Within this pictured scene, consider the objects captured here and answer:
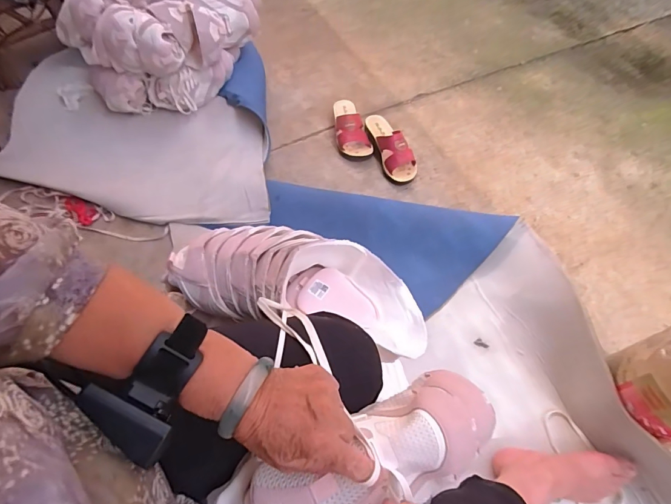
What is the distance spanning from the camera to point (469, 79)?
1200 mm

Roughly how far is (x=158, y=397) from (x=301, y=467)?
0.12 meters

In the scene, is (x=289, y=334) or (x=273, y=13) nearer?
(x=289, y=334)

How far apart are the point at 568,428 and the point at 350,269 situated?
1.569ft

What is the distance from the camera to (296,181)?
0.99 m

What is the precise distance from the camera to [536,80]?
119.7 centimetres

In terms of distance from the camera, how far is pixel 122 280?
276mm

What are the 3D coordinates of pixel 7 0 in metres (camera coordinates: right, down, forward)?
(-0.903, -0.691, 1.057)

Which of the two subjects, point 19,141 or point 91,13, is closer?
point 91,13

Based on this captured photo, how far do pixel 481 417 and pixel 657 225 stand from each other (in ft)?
2.85

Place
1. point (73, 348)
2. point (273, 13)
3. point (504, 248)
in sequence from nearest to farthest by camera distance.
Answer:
point (73, 348) → point (504, 248) → point (273, 13)

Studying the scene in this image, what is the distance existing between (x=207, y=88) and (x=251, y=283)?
79.9 centimetres

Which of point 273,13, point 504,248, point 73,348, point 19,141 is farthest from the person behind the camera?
point 273,13

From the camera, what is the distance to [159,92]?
1.09 m

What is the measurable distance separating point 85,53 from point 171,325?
1105 mm

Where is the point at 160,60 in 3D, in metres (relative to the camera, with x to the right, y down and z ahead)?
(-0.436, -0.476, 0.956)

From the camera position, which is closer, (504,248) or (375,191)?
(504,248)

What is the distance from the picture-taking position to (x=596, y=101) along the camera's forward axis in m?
1.13

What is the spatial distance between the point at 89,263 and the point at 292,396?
174 mm

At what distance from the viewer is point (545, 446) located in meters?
0.65

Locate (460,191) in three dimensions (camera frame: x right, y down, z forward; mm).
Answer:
(315, -153, 968)

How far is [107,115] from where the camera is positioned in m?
1.16

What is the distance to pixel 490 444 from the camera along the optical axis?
0.66 metres
